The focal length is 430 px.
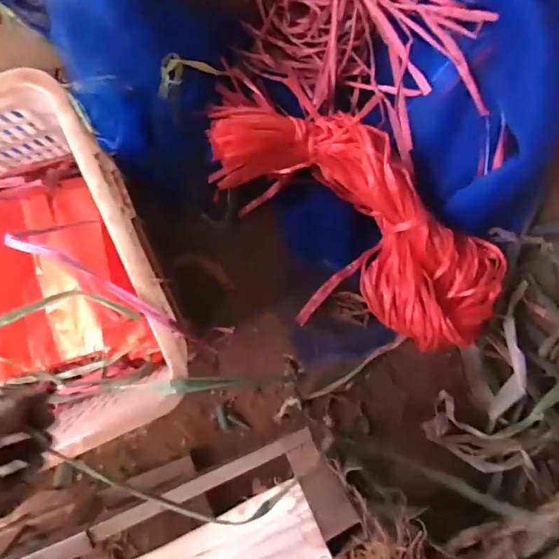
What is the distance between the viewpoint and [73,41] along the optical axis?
0.530 m

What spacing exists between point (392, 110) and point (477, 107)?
0.123 meters

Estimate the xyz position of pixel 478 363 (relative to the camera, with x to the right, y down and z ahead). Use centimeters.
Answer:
(35.4, 15.0, 77.3)

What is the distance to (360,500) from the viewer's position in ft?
1.427

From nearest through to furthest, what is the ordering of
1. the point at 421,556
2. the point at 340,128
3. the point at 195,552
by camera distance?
the point at 421,556
the point at 195,552
the point at 340,128

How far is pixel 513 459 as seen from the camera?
2.485 feet

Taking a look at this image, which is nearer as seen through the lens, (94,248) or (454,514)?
(94,248)

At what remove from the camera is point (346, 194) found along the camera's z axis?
28.05 inches

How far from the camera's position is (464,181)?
709mm

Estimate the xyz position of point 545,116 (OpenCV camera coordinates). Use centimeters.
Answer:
(47.0, -28.7, 76.3)

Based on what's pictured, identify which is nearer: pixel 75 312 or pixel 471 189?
pixel 75 312

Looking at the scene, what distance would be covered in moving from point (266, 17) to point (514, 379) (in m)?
0.736

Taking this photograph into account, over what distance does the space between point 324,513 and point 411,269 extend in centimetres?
40.3

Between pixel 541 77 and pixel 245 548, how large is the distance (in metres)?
0.775

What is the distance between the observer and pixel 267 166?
67.0cm

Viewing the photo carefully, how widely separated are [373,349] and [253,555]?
0.406m

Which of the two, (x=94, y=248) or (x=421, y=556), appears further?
(x=94, y=248)

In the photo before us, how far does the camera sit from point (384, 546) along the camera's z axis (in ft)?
1.308

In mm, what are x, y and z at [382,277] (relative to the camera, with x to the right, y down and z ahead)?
(169, -4, 712)

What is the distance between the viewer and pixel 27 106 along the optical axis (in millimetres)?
436

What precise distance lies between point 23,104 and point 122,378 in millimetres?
335

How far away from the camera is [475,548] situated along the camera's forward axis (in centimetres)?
74.8

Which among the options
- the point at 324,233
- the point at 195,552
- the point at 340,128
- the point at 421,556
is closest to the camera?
the point at 421,556
